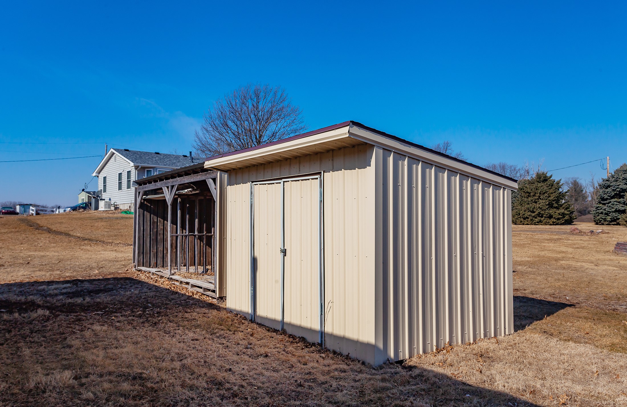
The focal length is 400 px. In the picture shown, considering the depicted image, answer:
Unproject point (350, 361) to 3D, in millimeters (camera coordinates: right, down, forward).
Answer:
(394, 1696, 4285)

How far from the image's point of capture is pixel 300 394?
3.47 meters

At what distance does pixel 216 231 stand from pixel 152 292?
2.01 metres

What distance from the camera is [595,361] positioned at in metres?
4.45

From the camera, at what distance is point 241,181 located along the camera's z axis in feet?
20.9

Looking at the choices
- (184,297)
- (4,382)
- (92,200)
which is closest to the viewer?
(4,382)

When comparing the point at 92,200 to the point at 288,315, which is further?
the point at 92,200

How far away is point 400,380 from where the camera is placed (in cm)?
374

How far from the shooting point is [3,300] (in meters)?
7.23

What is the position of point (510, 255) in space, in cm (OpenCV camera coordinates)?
(292, 77, 592)

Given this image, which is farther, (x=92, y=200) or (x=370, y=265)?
(x=92, y=200)

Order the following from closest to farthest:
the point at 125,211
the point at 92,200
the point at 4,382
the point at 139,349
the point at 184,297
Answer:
the point at 4,382, the point at 139,349, the point at 184,297, the point at 125,211, the point at 92,200

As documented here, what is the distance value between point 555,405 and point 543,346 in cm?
199

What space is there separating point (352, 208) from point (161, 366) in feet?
8.49

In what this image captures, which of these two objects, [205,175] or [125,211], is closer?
[205,175]

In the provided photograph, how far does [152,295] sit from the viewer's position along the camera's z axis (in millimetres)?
8070

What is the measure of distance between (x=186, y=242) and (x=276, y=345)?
7.21 m

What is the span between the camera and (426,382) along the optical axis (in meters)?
3.72

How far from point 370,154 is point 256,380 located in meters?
2.52

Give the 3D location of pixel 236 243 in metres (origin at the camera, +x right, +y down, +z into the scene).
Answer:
(-1.25, 0.66, 6.49)

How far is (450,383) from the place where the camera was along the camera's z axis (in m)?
3.68

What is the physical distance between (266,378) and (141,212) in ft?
30.3

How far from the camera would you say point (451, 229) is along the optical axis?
5.00 metres
